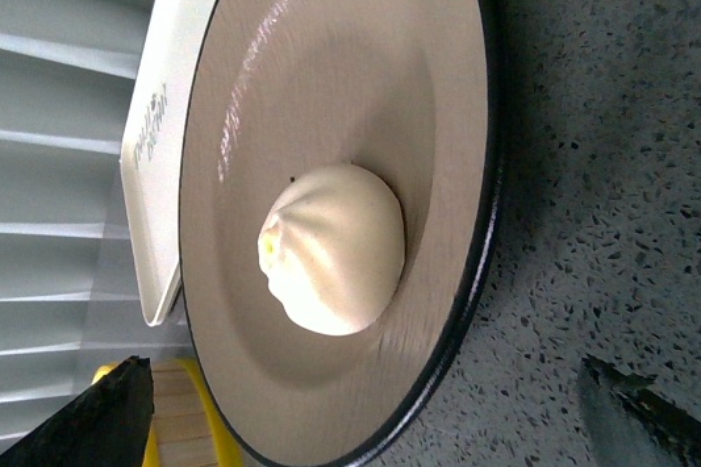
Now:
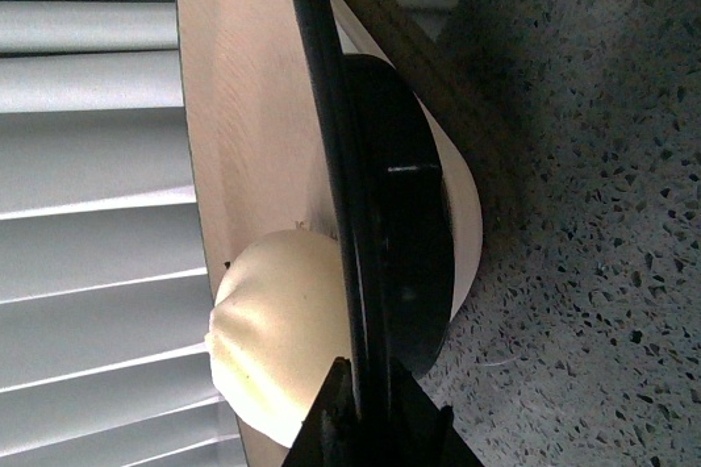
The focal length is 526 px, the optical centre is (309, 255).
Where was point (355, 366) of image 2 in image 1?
on the gripper
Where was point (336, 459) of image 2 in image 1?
on the gripper
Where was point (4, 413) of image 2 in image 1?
out of view
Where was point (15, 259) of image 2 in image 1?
out of view
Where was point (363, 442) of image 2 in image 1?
on the gripper
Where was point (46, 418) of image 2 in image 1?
out of view
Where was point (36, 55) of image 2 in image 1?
out of view
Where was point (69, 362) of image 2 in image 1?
out of view
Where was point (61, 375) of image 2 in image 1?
out of view
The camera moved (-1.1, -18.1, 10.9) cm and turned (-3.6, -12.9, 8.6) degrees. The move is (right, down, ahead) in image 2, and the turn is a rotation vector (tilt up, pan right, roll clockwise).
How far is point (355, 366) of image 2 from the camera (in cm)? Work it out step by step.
Match in image 1: it moves with the camera, so can't triangulate
Estimated depth ≈ 7.6 cm
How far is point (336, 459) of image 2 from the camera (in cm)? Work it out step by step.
Match in image 1: it moves with the camera, so can't triangulate
Estimated depth ≈ 7.0 cm
